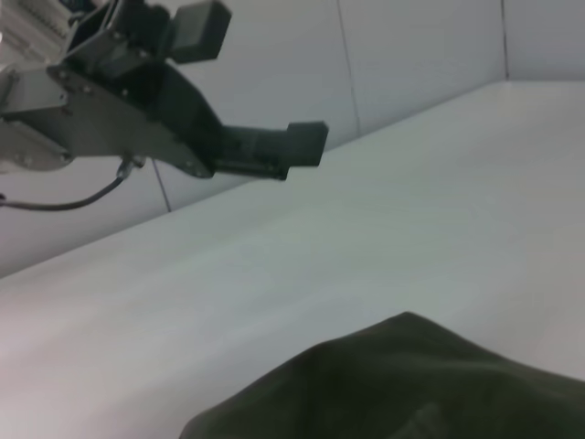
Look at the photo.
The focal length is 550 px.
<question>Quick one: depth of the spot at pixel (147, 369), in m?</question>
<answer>roughly 0.470 metres</answer>
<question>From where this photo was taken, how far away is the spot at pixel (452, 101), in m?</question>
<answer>roughly 1.097 metres</answer>
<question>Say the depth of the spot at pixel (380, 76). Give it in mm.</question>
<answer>roughly 1018 millimetres</answer>
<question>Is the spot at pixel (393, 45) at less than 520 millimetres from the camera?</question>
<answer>no</answer>
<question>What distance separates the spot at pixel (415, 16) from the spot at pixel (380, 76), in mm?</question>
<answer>roughly 126 millimetres</answer>
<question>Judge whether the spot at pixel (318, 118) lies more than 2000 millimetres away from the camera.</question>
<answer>no</answer>
